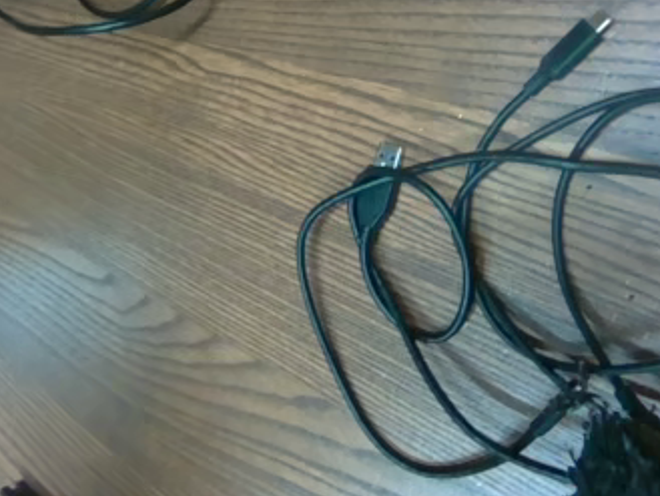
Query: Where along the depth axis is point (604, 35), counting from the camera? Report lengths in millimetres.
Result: It's about 261 millimetres away.
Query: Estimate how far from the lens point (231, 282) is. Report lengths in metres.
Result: Maybe 0.377 metres.
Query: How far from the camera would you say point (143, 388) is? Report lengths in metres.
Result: Roughly 0.428 metres from the viewpoint.
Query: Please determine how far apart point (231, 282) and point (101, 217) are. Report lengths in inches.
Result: Close to 4.8 inches.
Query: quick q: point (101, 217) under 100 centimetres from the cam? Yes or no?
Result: Yes
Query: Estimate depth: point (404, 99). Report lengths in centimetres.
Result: About 30.9 centimetres.
